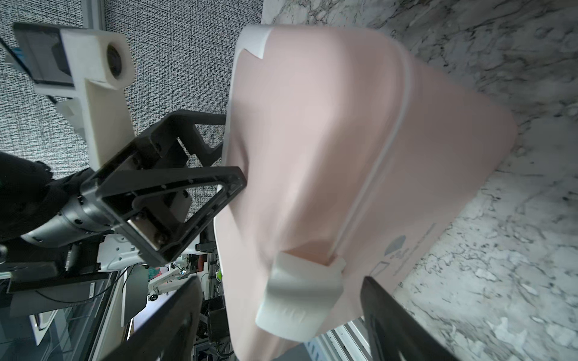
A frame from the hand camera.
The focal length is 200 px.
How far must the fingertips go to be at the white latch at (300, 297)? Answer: About 0.9cm.
